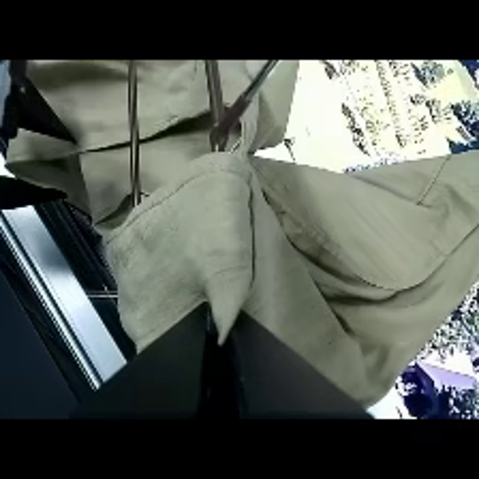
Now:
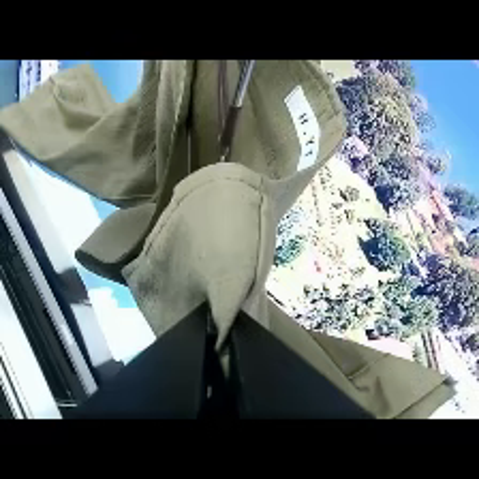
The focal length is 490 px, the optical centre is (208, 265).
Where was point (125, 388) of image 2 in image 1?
on the gripper
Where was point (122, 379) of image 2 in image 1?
on the gripper
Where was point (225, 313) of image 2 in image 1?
moved
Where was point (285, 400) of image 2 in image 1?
on the gripper
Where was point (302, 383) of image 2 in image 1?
on the gripper
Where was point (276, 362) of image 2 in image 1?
on the gripper
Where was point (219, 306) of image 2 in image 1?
moved
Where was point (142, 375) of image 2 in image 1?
on the gripper
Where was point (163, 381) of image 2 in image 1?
on the gripper
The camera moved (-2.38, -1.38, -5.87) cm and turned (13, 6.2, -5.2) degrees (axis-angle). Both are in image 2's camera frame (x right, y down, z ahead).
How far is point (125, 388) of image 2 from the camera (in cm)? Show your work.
In image 1: it moves with the camera, so can't triangulate
Estimated depth ≈ 10.5 cm
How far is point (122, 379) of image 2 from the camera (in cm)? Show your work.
In image 1: it moves with the camera, so can't triangulate
Estimated depth ≈ 10.9 cm
